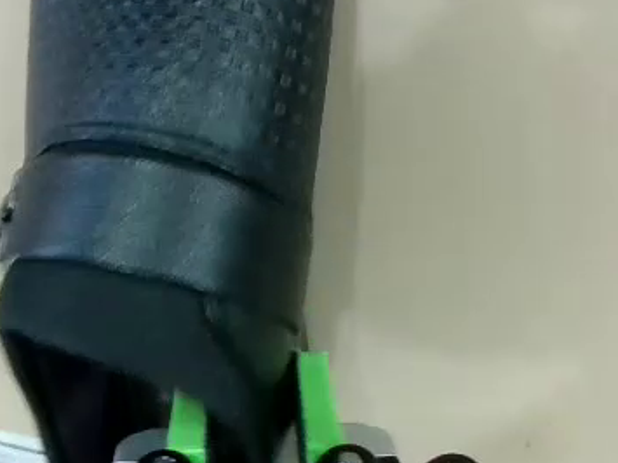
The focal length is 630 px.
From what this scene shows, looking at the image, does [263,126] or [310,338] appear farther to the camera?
[310,338]

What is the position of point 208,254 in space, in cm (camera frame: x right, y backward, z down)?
(-1.8, -11.1, 0.4)

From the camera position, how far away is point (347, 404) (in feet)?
0.78

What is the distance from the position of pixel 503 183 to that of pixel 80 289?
133 mm

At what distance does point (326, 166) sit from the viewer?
19.6cm

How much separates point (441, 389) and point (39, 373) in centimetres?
14.8

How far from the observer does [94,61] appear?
0.12 metres

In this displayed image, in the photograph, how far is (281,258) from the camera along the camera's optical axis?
0.406ft

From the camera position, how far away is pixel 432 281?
0.21 meters

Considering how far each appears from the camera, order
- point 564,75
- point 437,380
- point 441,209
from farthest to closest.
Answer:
point 437,380 > point 441,209 > point 564,75

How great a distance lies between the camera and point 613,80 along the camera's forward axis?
16.9 centimetres

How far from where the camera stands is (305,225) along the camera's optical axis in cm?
13.4

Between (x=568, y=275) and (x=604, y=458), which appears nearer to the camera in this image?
(x=568, y=275)

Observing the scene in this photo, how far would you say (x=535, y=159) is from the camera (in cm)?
18.4

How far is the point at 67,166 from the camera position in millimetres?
116

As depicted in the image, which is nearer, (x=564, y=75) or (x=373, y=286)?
(x=564, y=75)

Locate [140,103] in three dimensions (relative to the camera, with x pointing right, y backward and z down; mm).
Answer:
(-32, -117, -25)

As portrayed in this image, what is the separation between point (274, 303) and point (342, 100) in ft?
0.28

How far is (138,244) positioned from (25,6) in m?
0.13

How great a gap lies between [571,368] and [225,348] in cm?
15.3

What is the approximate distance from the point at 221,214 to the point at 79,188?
0.03 m

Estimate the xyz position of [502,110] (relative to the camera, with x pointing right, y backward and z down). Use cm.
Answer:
(5.8, -17.9, -3.5)

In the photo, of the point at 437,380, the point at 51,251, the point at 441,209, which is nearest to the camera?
the point at 51,251
